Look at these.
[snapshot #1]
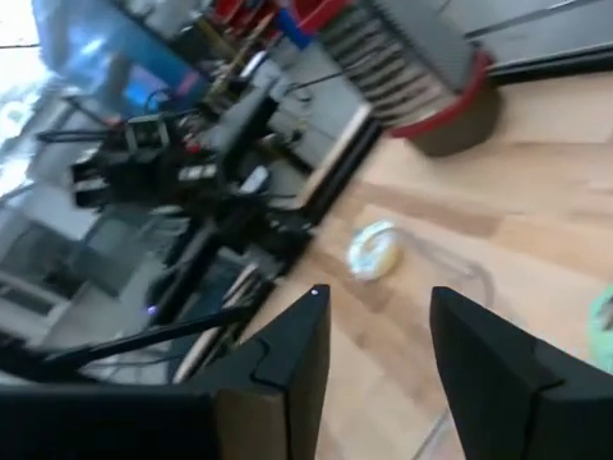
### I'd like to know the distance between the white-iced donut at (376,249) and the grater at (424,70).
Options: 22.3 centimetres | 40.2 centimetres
22.3 centimetres

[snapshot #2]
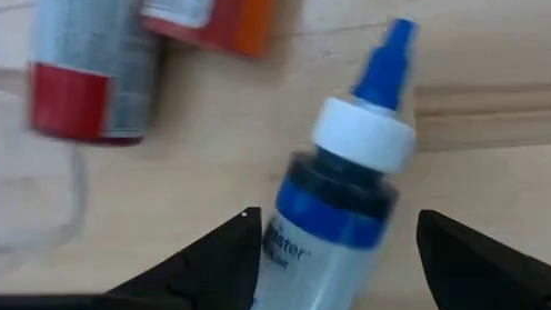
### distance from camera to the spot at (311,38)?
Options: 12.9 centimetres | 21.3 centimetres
12.9 centimetres

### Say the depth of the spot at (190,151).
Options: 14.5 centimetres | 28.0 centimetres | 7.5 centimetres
14.5 centimetres

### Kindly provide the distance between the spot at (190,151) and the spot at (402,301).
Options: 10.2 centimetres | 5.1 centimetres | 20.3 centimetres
10.2 centimetres

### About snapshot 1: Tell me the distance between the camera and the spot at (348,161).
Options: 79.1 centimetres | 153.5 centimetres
79.1 centimetres

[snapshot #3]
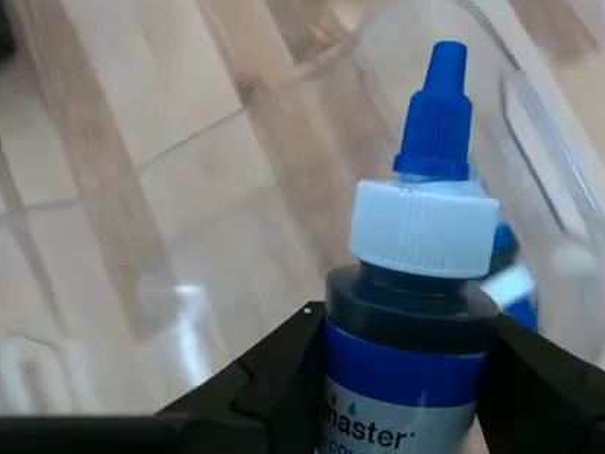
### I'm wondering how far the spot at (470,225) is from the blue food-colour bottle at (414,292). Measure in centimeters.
1.6 centimetres

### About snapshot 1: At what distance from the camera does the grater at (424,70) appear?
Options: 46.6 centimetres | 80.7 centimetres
46.6 centimetres

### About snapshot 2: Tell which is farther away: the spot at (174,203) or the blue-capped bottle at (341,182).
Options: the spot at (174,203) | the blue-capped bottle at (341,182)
the spot at (174,203)

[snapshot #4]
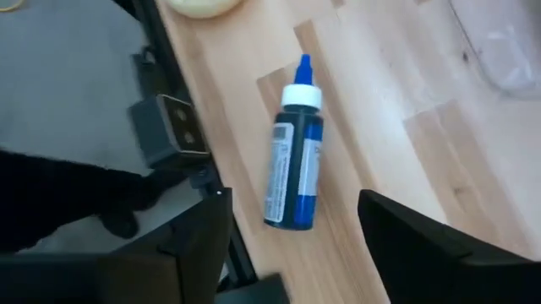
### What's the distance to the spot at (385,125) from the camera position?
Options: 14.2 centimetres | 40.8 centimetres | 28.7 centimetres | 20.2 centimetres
20.2 centimetres

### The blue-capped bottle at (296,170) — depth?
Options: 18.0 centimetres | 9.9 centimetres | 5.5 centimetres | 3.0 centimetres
18.0 centimetres

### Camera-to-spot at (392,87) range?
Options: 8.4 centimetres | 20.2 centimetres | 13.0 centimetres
20.2 centimetres

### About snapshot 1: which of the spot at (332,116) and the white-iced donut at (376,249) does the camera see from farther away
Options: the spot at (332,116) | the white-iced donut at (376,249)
the spot at (332,116)

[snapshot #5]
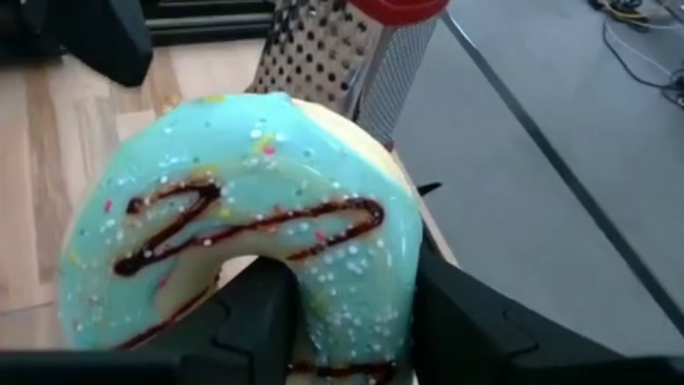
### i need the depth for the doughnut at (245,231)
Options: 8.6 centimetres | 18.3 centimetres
8.6 centimetres

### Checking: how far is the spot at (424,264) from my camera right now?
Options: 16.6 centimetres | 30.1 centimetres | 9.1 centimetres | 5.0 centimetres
9.1 centimetres

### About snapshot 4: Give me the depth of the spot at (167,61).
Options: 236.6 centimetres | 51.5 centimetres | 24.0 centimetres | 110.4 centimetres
24.0 centimetres

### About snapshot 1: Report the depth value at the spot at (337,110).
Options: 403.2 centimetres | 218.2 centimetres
403.2 centimetres

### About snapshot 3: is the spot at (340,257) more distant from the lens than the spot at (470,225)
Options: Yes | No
Yes

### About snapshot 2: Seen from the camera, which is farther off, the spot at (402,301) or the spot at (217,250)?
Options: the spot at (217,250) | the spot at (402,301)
the spot at (402,301)

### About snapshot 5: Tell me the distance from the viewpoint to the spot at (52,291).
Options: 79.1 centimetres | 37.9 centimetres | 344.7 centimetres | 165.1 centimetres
37.9 centimetres

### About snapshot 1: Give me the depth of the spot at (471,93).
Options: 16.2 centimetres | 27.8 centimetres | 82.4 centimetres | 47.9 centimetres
47.9 centimetres

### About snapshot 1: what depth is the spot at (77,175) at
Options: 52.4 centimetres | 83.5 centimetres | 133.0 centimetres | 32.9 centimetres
52.4 centimetres

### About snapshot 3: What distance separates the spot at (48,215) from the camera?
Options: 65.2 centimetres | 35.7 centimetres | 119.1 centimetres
35.7 centimetres

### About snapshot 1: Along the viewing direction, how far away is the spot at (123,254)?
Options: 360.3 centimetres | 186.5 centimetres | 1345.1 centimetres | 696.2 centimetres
186.5 centimetres

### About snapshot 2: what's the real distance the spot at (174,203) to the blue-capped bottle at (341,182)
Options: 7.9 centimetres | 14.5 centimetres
7.9 centimetres

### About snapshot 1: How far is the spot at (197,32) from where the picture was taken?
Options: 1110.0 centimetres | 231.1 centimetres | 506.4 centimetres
506.4 centimetres

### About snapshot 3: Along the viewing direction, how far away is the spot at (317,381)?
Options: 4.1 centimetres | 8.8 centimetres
8.8 centimetres

